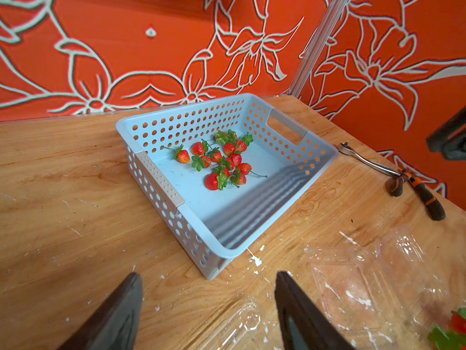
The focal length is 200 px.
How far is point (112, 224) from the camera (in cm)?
24.3
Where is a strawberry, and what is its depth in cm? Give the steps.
Location: (216, 180)
Opposite edges: (204, 180), (226, 182)
Size in the image = √((226 − 204)² + (182 − 180)²) = 22 px
Real size ≈ 3.6 cm
Distance = focal length × real size ÷ size in the image = 200 × 3.6 ÷ 22 = 32.7 cm
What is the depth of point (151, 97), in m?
0.47
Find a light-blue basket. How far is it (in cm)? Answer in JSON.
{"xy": [216, 222], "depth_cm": 27.7}
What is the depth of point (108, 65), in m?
0.38
